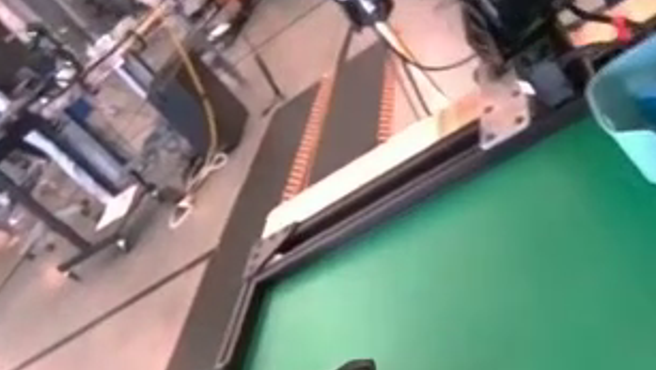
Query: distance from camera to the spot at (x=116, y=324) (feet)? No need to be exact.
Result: 13 ft.
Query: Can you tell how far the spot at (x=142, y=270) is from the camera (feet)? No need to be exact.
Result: 14 ft.
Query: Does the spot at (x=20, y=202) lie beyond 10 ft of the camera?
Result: Yes.
